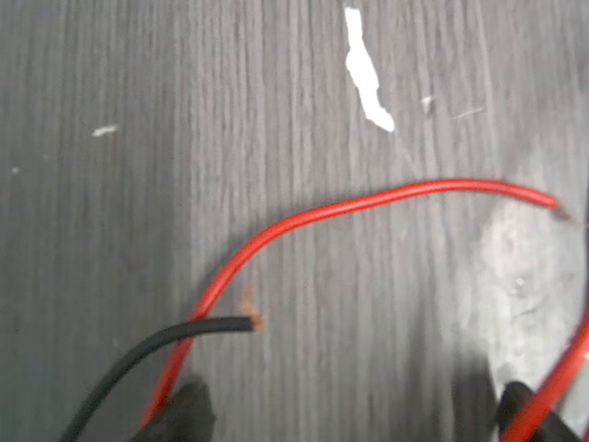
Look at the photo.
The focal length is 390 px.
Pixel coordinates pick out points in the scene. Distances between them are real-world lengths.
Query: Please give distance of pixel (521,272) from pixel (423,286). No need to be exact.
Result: around 3cm
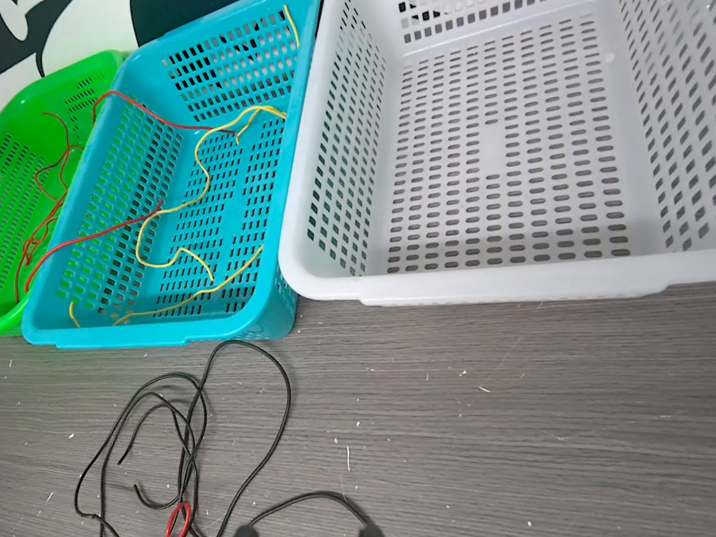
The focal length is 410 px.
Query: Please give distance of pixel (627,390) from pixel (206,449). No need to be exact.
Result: around 32cm
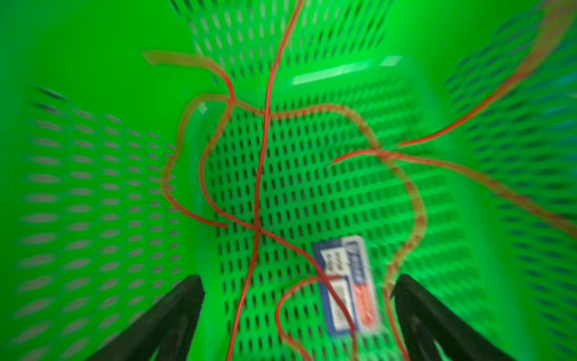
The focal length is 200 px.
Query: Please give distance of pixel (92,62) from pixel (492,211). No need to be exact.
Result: around 24cm
